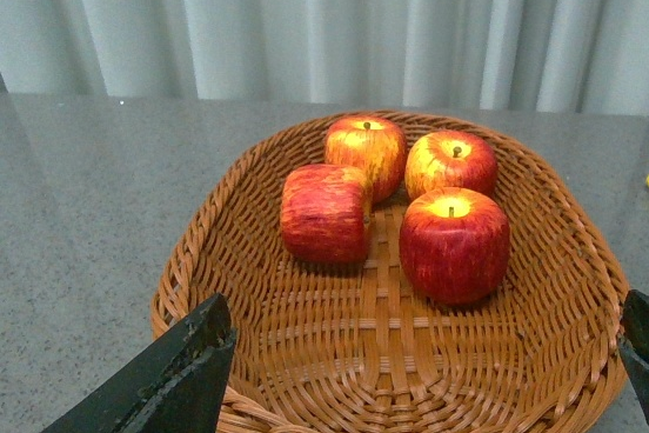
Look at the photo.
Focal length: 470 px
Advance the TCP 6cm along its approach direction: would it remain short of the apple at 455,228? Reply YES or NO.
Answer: YES
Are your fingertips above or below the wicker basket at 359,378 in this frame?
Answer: above
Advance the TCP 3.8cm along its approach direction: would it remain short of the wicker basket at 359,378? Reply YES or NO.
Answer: YES
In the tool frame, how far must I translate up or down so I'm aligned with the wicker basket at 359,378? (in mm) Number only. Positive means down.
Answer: 138
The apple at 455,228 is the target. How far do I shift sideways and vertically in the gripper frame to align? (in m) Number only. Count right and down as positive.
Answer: 0.036, 0.076
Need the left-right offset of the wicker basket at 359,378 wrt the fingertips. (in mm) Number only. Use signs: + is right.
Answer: -18
